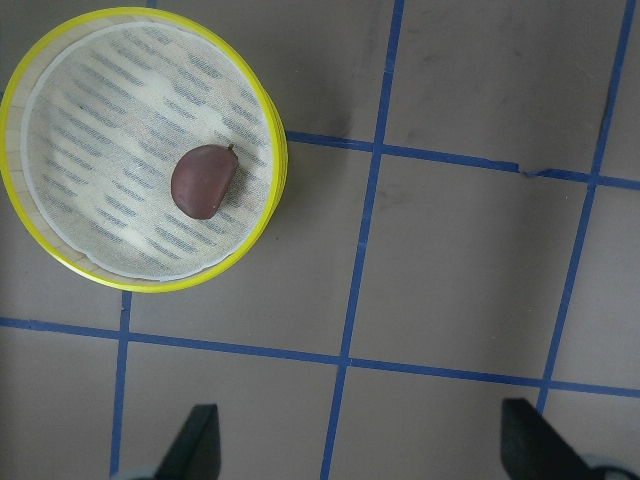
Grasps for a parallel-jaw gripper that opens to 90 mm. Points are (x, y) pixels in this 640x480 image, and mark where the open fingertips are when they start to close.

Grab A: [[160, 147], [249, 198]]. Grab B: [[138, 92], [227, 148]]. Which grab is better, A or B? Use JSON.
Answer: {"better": "A", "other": "slips"}

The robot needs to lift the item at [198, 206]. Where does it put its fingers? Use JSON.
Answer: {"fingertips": [[163, 163], [238, 196]]}

